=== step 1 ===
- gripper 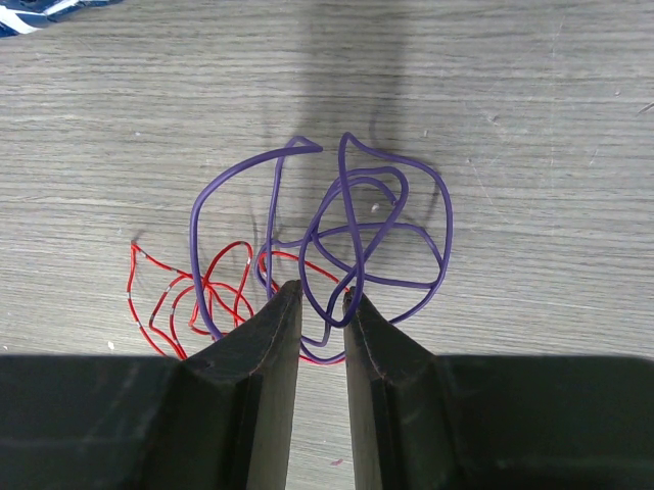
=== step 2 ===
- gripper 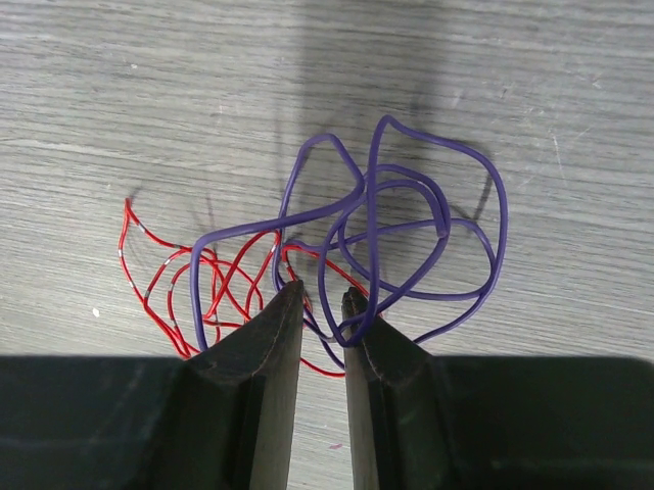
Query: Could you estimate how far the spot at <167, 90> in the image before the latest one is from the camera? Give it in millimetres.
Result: It's roughly 138mm from the lens.
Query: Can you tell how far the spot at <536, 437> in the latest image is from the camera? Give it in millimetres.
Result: It's about 31mm away.
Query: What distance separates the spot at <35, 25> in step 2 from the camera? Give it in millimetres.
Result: It's roughly 117mm from the lens.
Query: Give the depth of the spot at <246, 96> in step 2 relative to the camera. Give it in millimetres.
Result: Estimated at 117mm.
